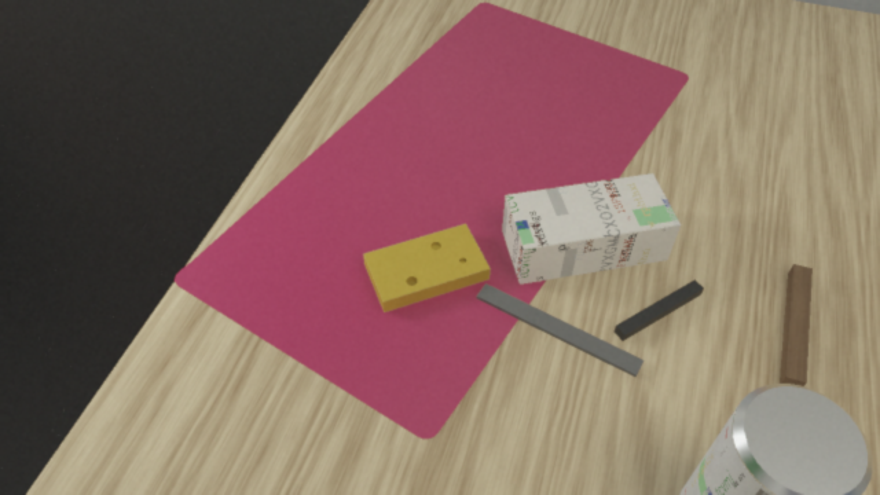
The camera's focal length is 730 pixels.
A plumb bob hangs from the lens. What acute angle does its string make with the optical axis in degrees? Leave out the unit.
39
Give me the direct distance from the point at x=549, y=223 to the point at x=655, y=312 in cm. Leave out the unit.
10
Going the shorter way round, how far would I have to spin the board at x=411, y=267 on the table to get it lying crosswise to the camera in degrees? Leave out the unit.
21
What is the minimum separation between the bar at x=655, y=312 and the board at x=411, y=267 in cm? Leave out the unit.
10
